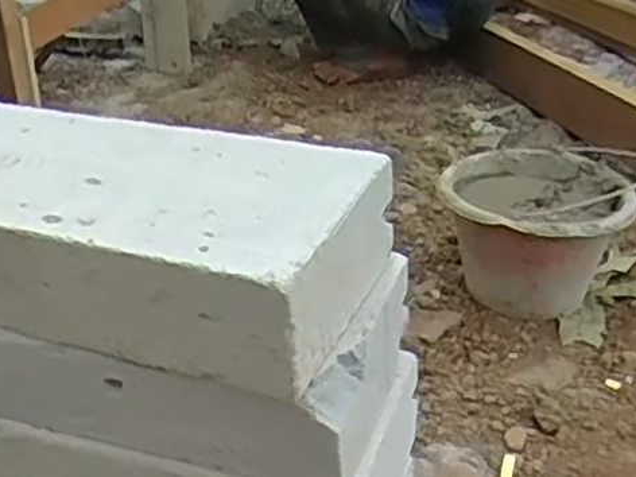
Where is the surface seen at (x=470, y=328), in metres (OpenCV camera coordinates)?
(0.241, 0.141, 1.320)

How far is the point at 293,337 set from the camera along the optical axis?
547 millimetres

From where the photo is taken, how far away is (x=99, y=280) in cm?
59.4

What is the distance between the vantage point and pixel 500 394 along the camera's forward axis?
1.185 meters

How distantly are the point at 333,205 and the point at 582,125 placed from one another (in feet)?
5.003

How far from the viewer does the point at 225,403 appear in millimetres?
607

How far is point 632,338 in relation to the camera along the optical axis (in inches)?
50.52

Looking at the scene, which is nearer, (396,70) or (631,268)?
(631,268)

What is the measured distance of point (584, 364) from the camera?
1.235 meters

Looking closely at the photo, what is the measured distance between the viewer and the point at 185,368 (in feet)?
1.987

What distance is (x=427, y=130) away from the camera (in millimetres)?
2133

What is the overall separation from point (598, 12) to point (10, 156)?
2.394 m

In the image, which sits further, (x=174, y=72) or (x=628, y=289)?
(x=174, y=72)

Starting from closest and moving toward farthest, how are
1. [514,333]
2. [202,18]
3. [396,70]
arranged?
1. [514,333]
2. [396,70]
3. [202,18]

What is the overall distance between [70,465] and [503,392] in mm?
670

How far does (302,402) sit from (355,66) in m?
1.994

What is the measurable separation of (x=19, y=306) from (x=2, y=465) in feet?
0.617

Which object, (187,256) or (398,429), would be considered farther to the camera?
(398,429)

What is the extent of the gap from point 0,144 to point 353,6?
178.5 centimetres

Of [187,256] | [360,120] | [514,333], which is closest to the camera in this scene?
[187,256]

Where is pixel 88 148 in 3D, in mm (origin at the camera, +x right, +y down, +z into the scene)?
(-197, -77, 715)

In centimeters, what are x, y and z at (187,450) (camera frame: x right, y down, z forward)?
(-10.2, 16.7, 65.7)

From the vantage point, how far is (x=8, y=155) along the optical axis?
2.362 feet
